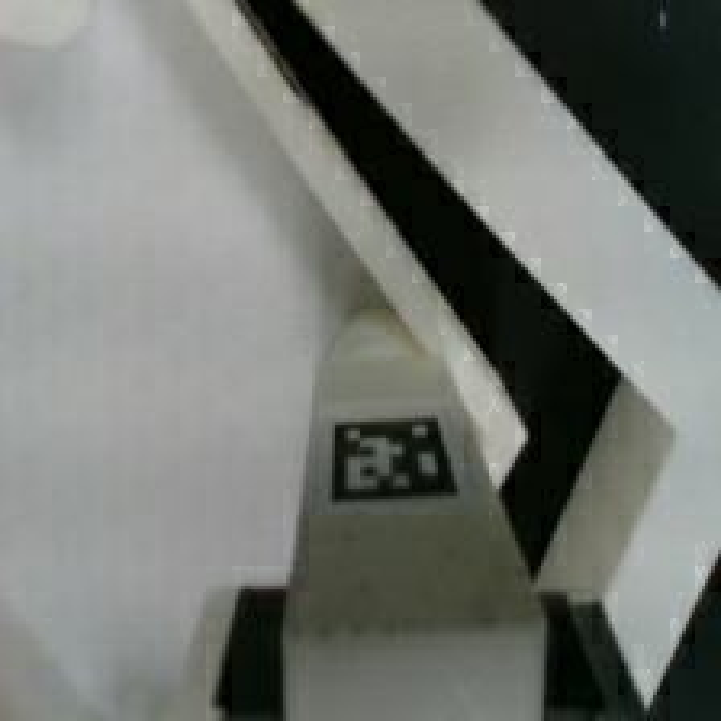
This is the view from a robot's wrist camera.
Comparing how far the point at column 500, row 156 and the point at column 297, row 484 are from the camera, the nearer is the point at column 500, row 156.
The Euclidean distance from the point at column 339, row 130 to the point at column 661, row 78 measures 8.8 cm.
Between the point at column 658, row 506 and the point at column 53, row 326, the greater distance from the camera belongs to the point at column 53, row 326.
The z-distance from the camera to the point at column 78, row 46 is 13.9 cm.
